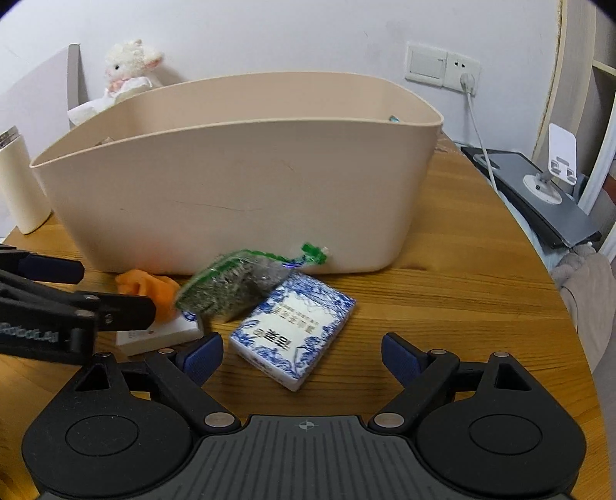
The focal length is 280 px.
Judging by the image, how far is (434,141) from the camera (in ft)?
0.44

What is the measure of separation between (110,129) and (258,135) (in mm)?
240

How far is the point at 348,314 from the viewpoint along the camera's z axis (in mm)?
174

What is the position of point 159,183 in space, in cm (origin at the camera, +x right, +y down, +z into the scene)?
(-7.9, -4.6, 13.7)

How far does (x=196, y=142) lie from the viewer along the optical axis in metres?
0.12

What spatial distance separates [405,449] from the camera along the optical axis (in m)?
0.05

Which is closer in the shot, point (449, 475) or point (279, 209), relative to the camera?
point (449, 475)

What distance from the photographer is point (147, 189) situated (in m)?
0.14

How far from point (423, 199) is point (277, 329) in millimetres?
232

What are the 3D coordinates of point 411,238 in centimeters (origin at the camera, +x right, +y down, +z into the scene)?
(9.6, -2.8, 24.7)

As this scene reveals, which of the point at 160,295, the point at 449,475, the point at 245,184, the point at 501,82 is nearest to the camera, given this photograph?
the point at 449,475

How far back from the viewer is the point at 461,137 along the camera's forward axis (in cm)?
56.6

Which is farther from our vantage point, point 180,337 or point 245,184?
point 180,337

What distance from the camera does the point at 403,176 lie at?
0.14m

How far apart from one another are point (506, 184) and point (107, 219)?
59.4cm

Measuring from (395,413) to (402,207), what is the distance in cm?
13.0

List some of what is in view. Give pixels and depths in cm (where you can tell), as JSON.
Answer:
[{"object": "beige plastic bin", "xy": [239, 192], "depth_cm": 14.4}, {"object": "wall socket", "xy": [460, 71], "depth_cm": 44.7}, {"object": "white bottle", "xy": [19, 185]}, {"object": "blue-and-white patterned box", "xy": [295, 333], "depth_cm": 15.4}, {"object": "orange cloth roll", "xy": [150, 289], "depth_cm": 15.8}, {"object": "small white box", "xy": [158, 337], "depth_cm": 16.0}]

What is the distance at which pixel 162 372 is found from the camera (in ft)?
0.25
